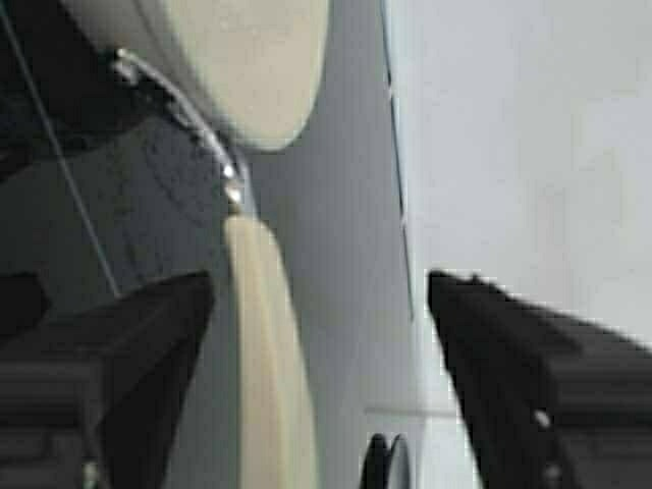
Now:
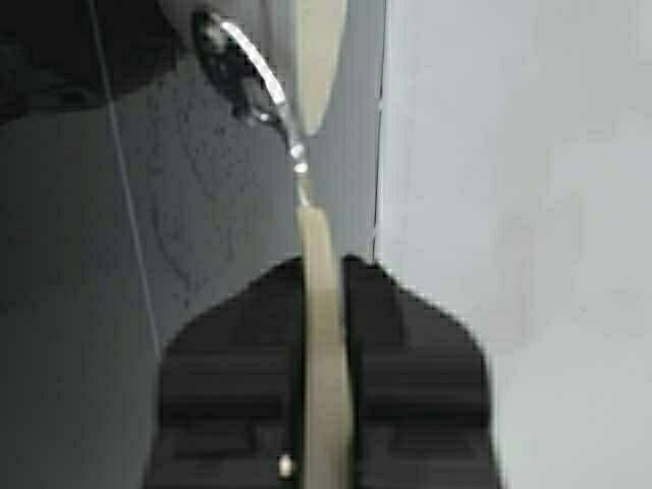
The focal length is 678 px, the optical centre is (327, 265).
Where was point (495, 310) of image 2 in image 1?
[539, 282]
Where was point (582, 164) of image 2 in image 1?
[609, 121]
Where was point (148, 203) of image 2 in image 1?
[122, 243]
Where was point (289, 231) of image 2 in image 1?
[298, 239]
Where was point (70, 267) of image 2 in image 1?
[38, 323]
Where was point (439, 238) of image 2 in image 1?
[471, 217]
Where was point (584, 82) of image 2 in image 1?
[599, 35]
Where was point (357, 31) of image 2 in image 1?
[349, 23]
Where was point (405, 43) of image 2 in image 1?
[409, 25]
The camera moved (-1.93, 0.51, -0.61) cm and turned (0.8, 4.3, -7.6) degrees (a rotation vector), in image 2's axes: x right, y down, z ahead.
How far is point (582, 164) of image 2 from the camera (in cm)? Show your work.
In image 1: (609, 121)
Lens distortion: small
Without the rotation = (609, 121) rotated by (-0.8, -4.3, 7.6) degrees = (566, 169)
Disparity in x = 566 - 582 = -16 px
Pixels from centre = 566 - 327 = 239 px
Depth = (focal length * move right - pixels from centre * move ahead) / disparity = (678 * (-1.93) - 239 * (-0.61)) / (-16) = (-1308.54 - (-145.79)) / (-16) = -1162.75 / (-16) = 72.7 cm
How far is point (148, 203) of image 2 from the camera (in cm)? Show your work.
In image 1: (122, 243)
Lens distortion: small
Without the rotation = (122, 243) rotated by (-0.8, -4.3, 7.6) degrees = (70, 221)
Disparity in x = 70 - 148 = -78 px
Pixels from centre = 70 - 327 = -257 px
Depth = (focal length * move right - pixels from centre * move ahead) / disparity = (678 * (-1.93) - (-257) * (-0.61)) / (-78) = (-1308.54 - 156.77) / (-78) = -1465.31 / (-78) = 18.8 cm
